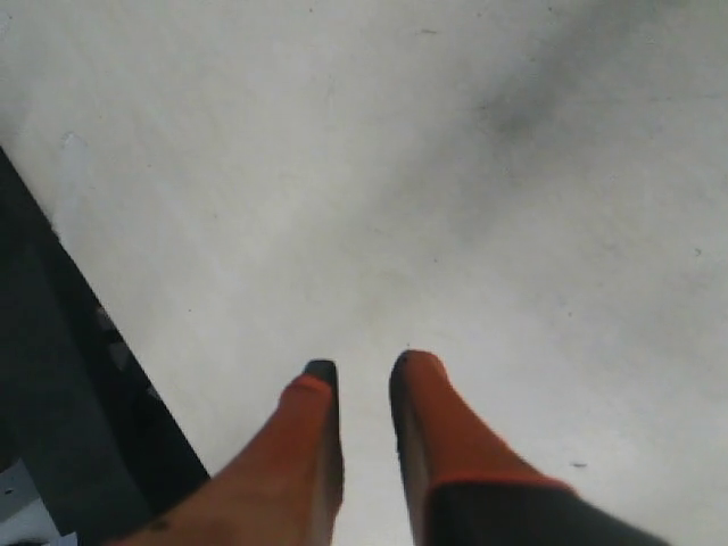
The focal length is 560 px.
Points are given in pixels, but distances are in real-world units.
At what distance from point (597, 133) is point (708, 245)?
53 mm

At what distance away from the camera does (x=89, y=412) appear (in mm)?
401

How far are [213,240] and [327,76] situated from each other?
10.0 cm

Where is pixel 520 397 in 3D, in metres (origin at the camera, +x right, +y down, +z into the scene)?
(0.062, 0.058, 0.221)

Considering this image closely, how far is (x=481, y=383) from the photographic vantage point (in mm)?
227

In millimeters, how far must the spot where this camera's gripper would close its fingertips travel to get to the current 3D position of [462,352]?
117

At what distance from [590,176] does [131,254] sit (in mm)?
238

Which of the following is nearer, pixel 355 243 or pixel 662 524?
pixel 662 524

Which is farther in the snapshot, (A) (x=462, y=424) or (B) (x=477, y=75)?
(B) (x=477, y=75)

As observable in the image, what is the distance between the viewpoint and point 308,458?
0.079 m

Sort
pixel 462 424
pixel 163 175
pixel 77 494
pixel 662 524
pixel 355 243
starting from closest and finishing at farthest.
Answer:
pixel 462 424, pixel 662 524, pixel 355 243, pixel 163 175, pixel 77 494

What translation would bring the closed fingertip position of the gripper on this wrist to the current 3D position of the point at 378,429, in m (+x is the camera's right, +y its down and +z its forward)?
(0.006, 0.047, 0.129)

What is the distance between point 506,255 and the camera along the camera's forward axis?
0.721 ft

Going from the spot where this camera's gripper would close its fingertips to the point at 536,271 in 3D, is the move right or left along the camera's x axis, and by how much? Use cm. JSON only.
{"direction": "right", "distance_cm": 6.5}

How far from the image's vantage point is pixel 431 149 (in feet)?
0.758

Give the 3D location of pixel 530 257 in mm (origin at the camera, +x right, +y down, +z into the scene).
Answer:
(65, 3, 216)

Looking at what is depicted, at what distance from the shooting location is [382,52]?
238 mm

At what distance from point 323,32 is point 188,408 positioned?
202 millimetres

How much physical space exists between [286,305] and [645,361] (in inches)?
6.02

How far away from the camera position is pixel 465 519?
0.062m

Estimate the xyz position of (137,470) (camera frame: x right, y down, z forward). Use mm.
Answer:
(-175, 173, 441)

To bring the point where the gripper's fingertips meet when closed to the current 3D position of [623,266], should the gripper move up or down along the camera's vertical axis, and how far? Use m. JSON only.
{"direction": "up", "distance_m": 0.027}

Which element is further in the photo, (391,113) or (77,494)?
(77,494)

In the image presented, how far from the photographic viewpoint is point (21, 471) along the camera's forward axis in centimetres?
50.5

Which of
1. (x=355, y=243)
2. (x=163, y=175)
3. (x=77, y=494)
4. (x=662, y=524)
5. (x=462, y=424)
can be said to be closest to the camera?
(x=462, y=424)

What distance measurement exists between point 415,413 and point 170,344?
0.240 metres

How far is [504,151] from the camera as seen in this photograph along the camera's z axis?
21.8 cm
